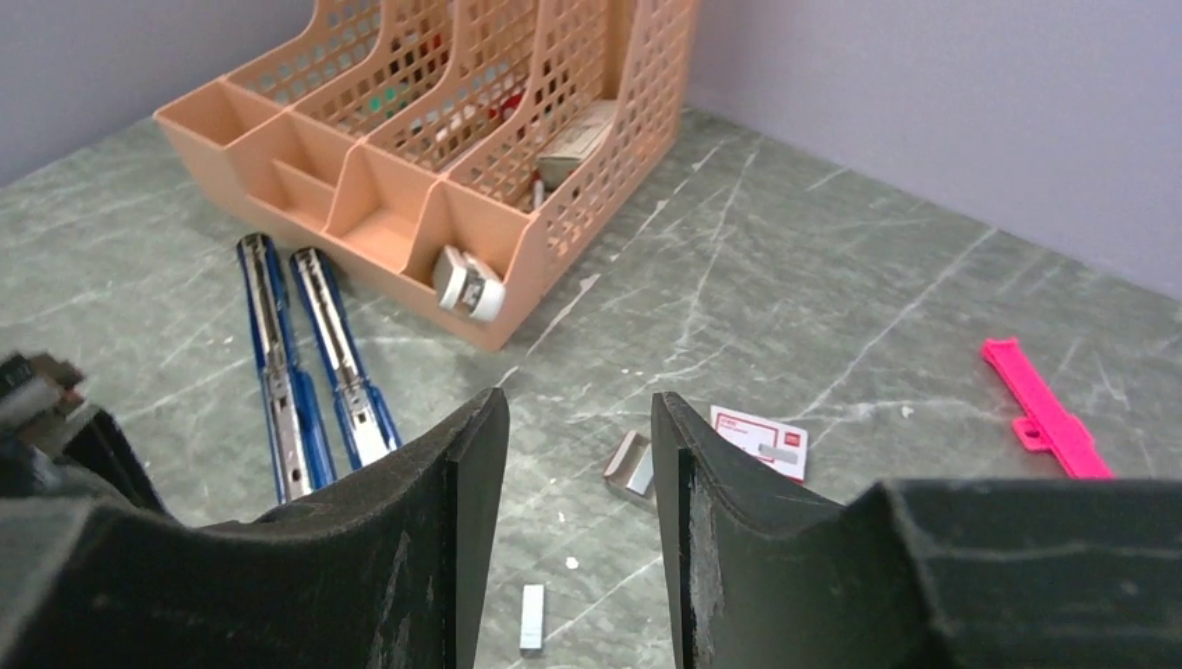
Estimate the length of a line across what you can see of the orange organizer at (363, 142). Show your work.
Real size ≈ 39.4 cm
Edges: (193, 174), (646, 174)
Size in pixels = 646 − 193 = 453 px
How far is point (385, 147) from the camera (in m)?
0.49
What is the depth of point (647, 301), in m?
0.49
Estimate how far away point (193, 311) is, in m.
0.47
